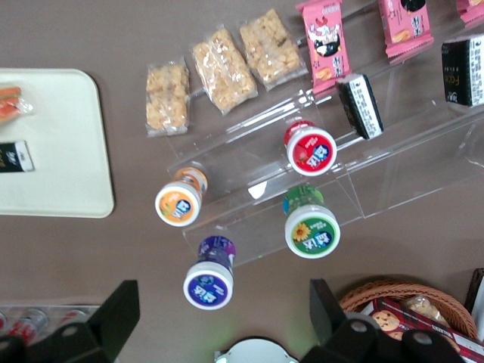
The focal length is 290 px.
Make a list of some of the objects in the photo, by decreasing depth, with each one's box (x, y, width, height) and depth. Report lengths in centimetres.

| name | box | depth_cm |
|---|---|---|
| clear plastic tray | [0, 305, 100, 39] | 64.5 |
| brown wicker basket | [340, 280, 137, 59] | 53.9 |
| white tray | [0, 68, 114, 150] | 51.3 |
| red cookie box | [361, 298, 123, 65] | 50.1 |
| small black box | [0, 141, 35, 31] | 50.1 |
| orange wrapped snack | [0, 85, 33, 38] | 48.8 |
| clear plastic tray | [169, 0, 315, 265] | 48.0 |
| pink snack packet | [296, 0, 55, 97] | 37.7 |
| pink snack packet | [378, 0, 56, 64] | 37.3 |
| small black box | [336, 73, 47, 66] | 33.0 |
| small black box | [442, 35, 42, 72] | 32.2 |

